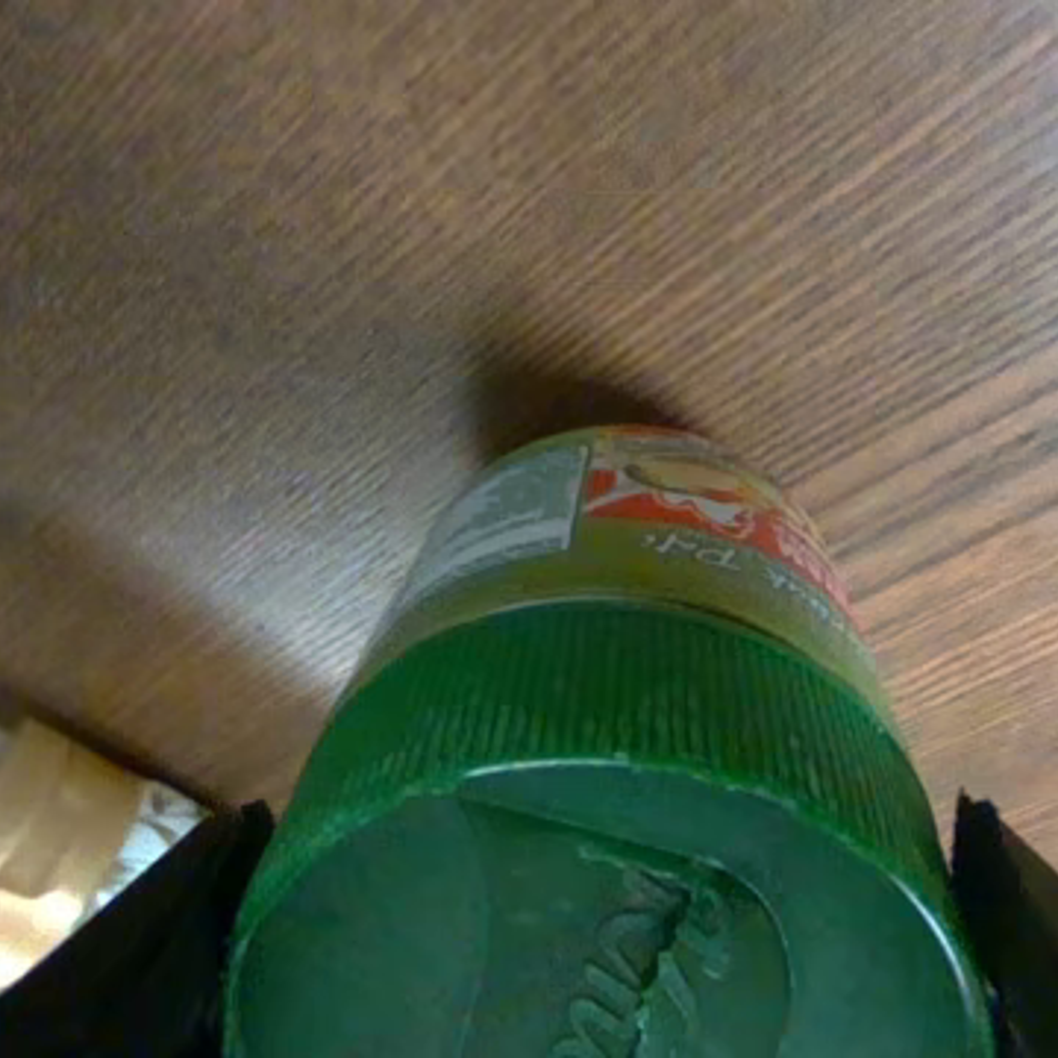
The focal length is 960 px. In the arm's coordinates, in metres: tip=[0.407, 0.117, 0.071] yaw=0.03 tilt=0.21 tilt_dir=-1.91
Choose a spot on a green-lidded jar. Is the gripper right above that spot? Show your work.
Green-lidded jar: at (603, 865)
Spot straight below the gripper: (583, 875)
Gap right in the image ≈ 0.003 m
Gap up in the image ≈ 0.012 m
Image right, in the arm's axes = (cos(yaw), sin(yaw)) = (cos(0.03), sin(0.03)) = (1.000, 0.030)
Image up, in the arm's axes = (-sin(yaw), cos(yaw)) = (-0.030, 1.000)
Move = gap right × image right + gap up × image up = 0.003 × (1.000, 0.030) + 0.012 × (-0.030, 1.000) = (0.003, 0.012) m
Target = tip + move = (0.407, 0.117) + (0.003, 0.012) = (0.410, 0.129) m
Distance to move = √(0.003² + 0.012²) = 0.012 m
Lined up (within 0.02 m)? 0.012 < 0.02, so yes
